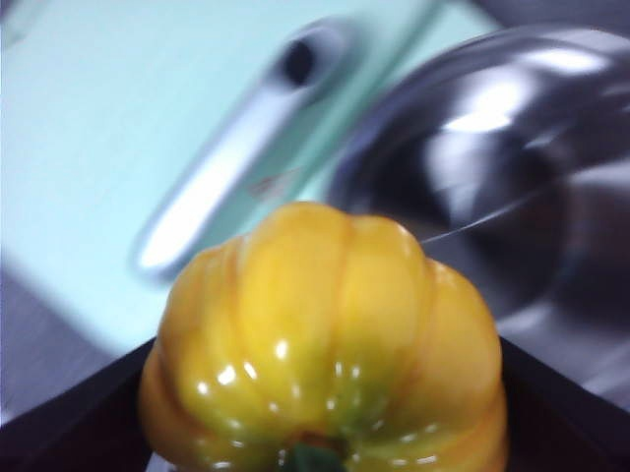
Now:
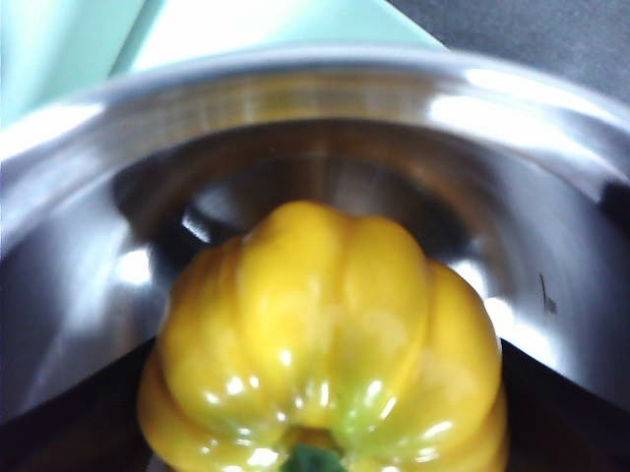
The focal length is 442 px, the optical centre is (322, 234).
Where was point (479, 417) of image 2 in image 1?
moved
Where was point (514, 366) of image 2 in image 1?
on the gripper
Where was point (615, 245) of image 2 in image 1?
out of view
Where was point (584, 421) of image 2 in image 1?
on the gripper
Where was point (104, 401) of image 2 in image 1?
on the gripper
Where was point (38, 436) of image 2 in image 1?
on the gripper
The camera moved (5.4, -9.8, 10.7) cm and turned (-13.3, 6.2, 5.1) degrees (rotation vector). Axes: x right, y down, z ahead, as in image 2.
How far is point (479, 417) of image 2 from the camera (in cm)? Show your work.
In image 1: it moved, so can't triangulate
Depth: about 7.6 cm
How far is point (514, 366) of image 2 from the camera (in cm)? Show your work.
In image 1: it moves with the camera, so can't triangulate
Depth: about 9.7 cm
